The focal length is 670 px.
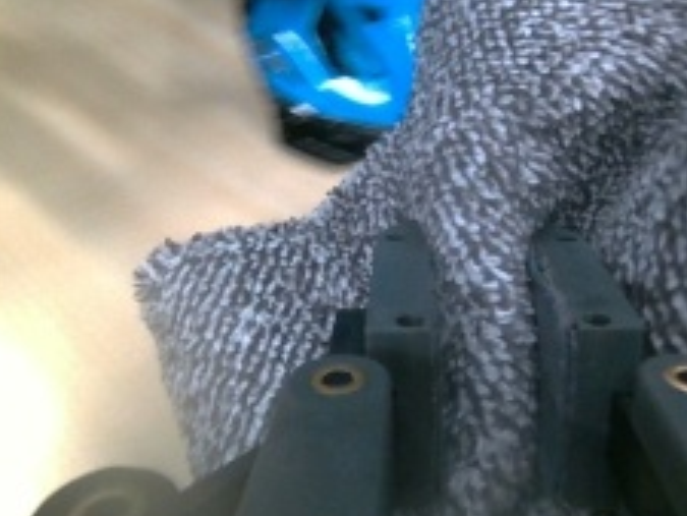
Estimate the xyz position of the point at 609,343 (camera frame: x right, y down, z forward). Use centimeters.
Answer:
(2.9, 0.9, 6.9)

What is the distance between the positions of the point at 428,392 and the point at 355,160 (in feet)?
0.237

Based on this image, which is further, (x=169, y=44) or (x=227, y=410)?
(x=169, y=44)

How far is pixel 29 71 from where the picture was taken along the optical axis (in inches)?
7.18

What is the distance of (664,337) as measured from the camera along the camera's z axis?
0.081 metres

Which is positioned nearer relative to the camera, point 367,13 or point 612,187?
point 612,187

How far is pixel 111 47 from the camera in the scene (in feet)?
0.584

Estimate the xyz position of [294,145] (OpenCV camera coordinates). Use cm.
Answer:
(-1.0, -2.5, 14.6)

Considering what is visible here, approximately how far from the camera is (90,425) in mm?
135

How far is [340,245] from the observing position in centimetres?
11.3

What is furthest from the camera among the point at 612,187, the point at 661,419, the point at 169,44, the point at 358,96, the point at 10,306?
the point at 169,44

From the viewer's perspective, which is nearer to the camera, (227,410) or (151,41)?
(227,410)

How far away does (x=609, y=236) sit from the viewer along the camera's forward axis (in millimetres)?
90

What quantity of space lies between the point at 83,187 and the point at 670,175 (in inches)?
5.07

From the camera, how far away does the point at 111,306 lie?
0.475 ft

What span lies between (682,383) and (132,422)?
10.2cm

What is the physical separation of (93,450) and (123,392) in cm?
1.2

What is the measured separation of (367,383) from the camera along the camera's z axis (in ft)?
0.223

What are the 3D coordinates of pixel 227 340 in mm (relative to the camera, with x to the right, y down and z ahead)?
(-17, 12, 102)

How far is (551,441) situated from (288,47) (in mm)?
90

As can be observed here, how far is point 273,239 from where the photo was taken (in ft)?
0.383

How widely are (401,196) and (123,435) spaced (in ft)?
0.236

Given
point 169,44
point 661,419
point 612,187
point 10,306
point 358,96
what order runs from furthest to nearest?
point 169,44 > point 10,306 > point 358,96 > point 612,187 > point 661,419
